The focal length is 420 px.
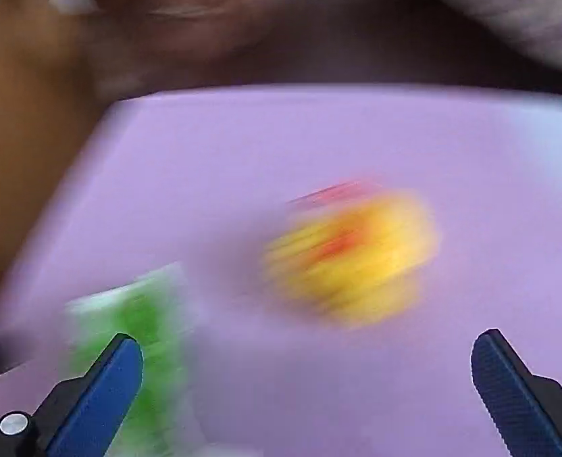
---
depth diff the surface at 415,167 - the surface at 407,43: -82.8 centimetres.
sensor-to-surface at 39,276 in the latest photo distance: 27.1 centimetres.
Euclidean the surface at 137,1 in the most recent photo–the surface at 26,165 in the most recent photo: 137.8 centimetres.
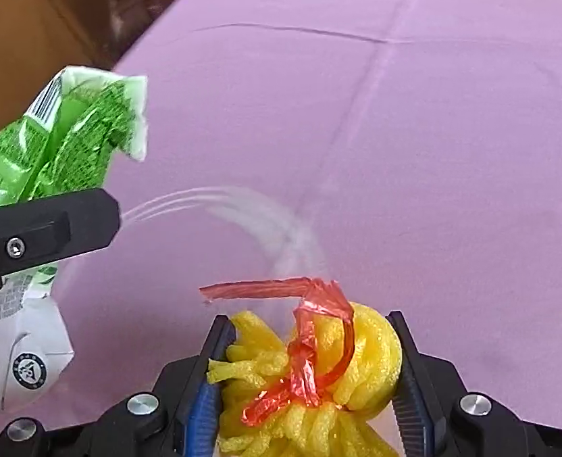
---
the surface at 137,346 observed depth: 17.4 centimetres.
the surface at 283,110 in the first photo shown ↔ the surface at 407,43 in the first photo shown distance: 94.4 centimetres.
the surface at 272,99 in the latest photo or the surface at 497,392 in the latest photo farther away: The surface at 272,99 in the latest photo.
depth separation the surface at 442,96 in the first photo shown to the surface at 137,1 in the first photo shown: 159.6 centimetres.
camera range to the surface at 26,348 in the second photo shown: 13.4 centimetres.
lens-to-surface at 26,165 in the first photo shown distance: 87.0 centimetres.
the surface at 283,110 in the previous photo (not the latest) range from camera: 25.6 centimetres.
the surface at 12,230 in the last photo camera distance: 9.4 centimetres.
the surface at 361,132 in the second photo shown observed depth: 19.4 centimetres.
